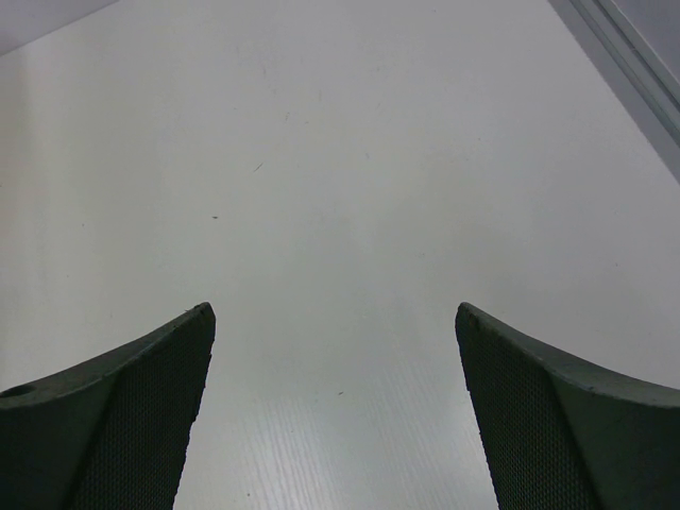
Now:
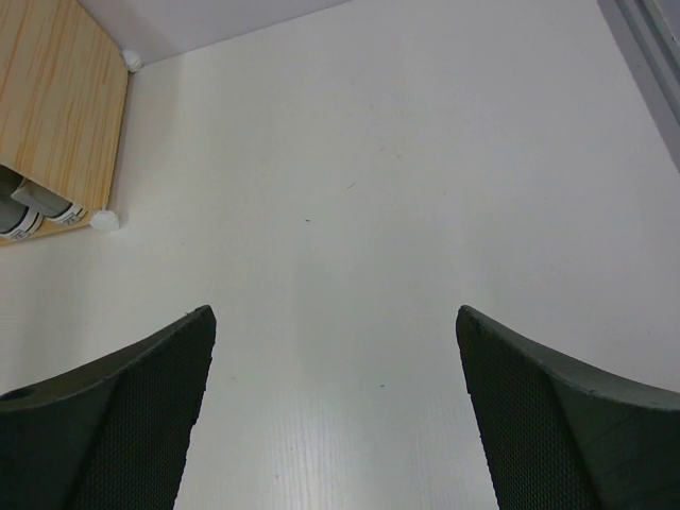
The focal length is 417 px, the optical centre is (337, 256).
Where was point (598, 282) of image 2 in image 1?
[553, 220]
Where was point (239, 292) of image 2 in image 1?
[148, 319]
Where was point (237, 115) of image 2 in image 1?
[107, 108]
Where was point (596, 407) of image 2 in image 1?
on the gripper
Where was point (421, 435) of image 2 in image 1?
[396, 440]
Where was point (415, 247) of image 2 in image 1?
[346, 222]
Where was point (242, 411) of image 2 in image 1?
hidden
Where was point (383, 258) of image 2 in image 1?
[311, 243]
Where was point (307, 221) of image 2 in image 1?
[214, 217]
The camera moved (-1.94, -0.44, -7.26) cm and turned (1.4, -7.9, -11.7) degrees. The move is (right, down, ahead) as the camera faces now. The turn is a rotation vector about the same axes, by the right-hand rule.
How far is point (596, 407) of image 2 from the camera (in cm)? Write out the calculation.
Same point in image 1: it moves with the camera, so can't triangulate
Estimated depth ≈ 6.7 cm
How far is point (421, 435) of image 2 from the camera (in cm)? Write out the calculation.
Same point in image 1: (396, 440)
Lens distortion: small
Corrected for the turn = (396, 440) rotated by (-1.4, 7.9, 11.7) degrees = (415, 471)
Parallax in y = 471 − 435 = 36 px
Pixels from centre = 471 − 256 = 215 px
Depth = (focal length × move down − pixels from centre × move ahead) / parallax = (417 × (-0.44) − 215 × (-7.26)) / 36 = (-183.48 − (-1560.9)) / 36 = 1377.42 / 36 = 38.3 cm
